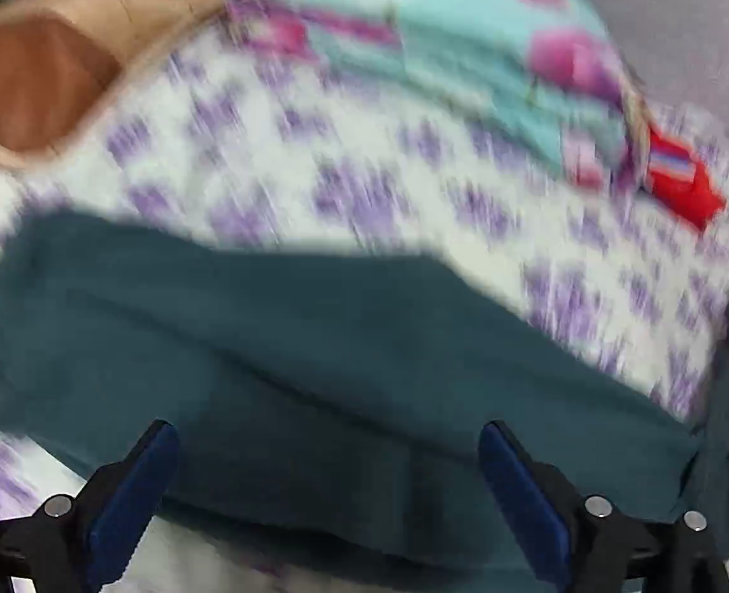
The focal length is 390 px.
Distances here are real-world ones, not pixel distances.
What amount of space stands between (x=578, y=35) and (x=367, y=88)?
0.259 meters

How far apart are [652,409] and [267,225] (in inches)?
11.59

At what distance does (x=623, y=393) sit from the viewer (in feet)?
0.721

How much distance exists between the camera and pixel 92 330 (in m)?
0.156

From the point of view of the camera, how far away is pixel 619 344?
24.7cm

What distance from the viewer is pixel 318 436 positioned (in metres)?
0.165

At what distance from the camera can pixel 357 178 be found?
25.7cm

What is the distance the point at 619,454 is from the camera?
7.69 inches

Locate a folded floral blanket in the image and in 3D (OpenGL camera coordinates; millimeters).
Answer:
(458, 48), at (88, 221, -292)

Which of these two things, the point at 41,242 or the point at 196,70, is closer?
the point at 41,242

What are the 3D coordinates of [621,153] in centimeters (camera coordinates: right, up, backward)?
(24.8, 13.9, -29.9)

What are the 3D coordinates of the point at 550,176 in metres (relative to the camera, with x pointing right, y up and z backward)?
(0.175, 0.113, -0.326)

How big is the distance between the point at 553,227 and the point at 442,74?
0.167 m

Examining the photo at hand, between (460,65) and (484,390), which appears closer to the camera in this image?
(484,390)

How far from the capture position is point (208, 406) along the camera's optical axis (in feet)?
0.519

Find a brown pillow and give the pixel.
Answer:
[12,85]

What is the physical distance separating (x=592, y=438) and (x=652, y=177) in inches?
15.48

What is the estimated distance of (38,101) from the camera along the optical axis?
19.7 cm

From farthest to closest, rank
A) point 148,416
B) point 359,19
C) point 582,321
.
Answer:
point 359,19 → point 582,321 → point 148,416
